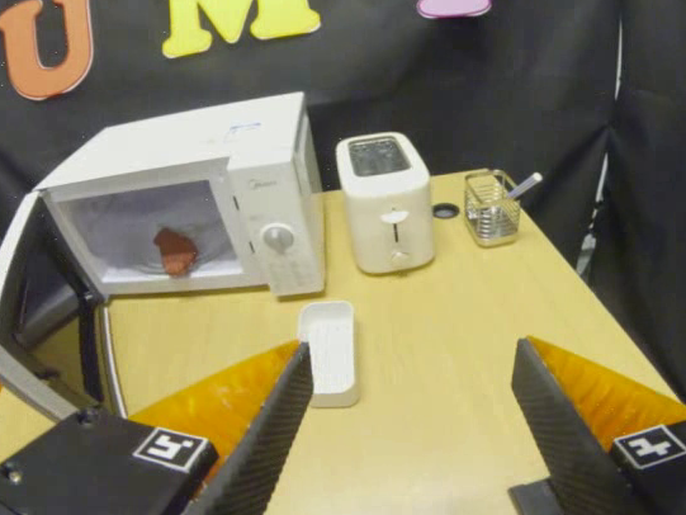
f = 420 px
Does the white toaster at (386, 207) sit beyond the 30 cm mark from the camera? Write 1 for yes and 0 for no.
Answer:
1
Could you estimate how far pixel (582, 475) is from the camera?
Answer:
7.2 cm
The white toaster at (386, 207) is how far from pixel (175, 159)?
Answer:
29.1 cm
Work out how far pixel (444, 1) is from the camera's viewpoint.
Answer:
67.6 cm
Along the viewing direction, how far away is pixel (604, 0)?
Answer:
60.3 cm
What's the distance between pixel (582, 475) and pixel (604, 0)?
Answer:
103.8 cm
What's the camera's distance to pixel (203, 155)?
Answer:
47.7 cm
